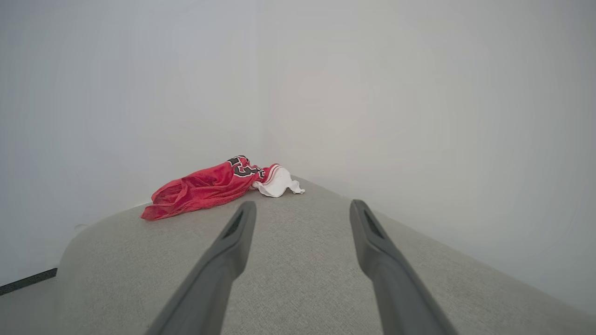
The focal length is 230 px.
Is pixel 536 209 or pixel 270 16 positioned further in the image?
pixel 270 16

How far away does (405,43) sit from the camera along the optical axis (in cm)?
49.8

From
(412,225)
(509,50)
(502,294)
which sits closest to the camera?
(502,294)

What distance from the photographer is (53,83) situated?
61.3 cm

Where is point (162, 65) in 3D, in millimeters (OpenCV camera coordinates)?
(-446, -337, 760)

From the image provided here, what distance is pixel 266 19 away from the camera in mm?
798

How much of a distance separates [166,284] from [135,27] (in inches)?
30.21

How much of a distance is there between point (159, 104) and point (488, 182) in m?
0.944

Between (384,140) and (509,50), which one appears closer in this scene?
(509,50)

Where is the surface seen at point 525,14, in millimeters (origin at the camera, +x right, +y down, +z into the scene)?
(371, -248, 356)

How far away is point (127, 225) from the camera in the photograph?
0.420 metres

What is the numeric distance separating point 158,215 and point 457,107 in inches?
24.25

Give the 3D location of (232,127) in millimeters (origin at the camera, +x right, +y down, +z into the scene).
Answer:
(-272, -164, 976)

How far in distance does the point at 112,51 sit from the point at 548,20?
1010 millimetres

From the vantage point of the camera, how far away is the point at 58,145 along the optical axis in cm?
66.2

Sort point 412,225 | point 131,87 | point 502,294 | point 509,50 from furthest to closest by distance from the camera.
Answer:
point 131,87 → point 412,225 → point 509,50 → point 502,294

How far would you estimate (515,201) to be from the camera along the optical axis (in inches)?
16.51

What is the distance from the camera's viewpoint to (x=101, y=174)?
0.751 meters

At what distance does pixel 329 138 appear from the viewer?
70.7 centimetres

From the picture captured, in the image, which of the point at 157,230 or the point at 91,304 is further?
the point at 157,230

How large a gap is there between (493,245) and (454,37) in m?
0.420

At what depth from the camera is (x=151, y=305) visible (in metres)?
0.277

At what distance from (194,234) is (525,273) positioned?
24.46 inches
